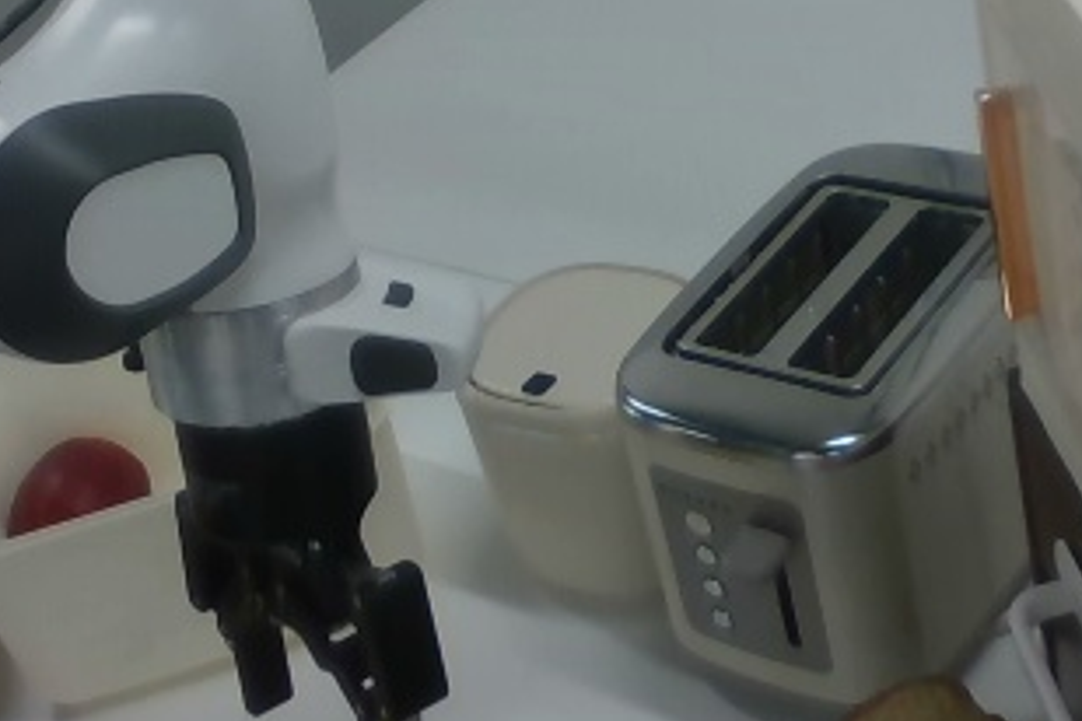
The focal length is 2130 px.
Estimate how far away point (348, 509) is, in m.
0.821
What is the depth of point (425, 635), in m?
0.815
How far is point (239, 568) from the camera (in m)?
0.855
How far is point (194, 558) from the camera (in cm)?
90.2
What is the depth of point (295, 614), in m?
0.834
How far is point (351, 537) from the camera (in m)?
0.825
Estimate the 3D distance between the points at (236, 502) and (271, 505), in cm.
1.4
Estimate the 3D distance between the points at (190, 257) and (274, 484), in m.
0.123
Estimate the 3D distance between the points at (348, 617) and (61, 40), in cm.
26.4
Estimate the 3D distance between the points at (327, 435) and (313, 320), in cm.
5.4
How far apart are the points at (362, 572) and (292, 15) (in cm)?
21.7
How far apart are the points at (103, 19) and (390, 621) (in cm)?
25.1
